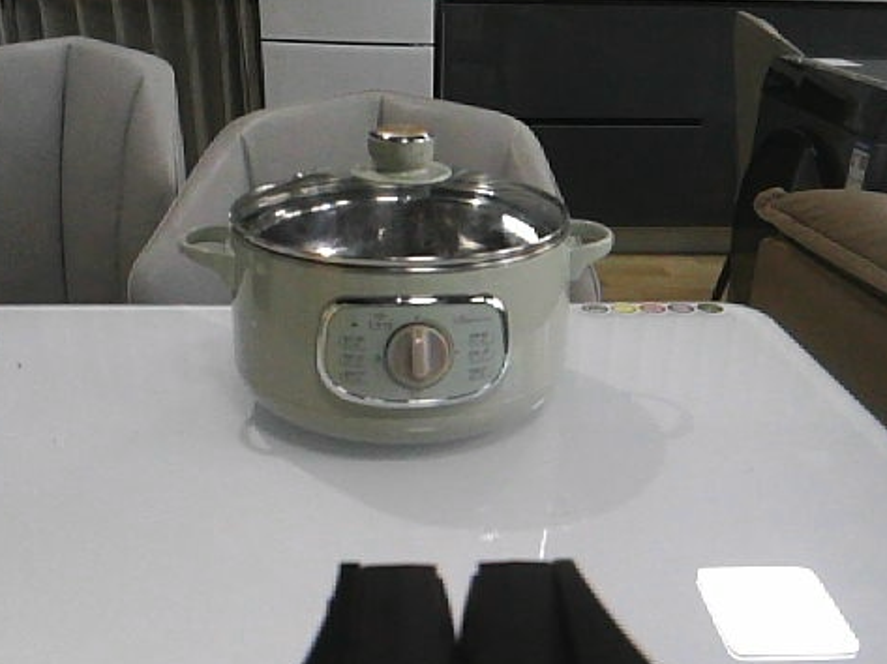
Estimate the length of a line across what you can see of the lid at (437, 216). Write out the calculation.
Actual size: about 23.5 cm
Edges: (235, 206), (567, 223)
Size in pixels = sqrt((567 - 235)^2 + (223 - 206)^2) = 332 px
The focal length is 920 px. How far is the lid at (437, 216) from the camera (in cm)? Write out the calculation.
Distance from the camera = focal length * actual size / size in pixels = 920 * 23.5 / 332 = 65.1 cm
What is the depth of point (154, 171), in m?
1.349
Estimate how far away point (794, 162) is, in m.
2.010
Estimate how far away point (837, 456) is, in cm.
64.4
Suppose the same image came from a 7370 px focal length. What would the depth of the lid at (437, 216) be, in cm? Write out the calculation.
Distance from the camera = focal length * actual size / size in pixels = 7370 * 23.5 / 332 = 521.7 cm
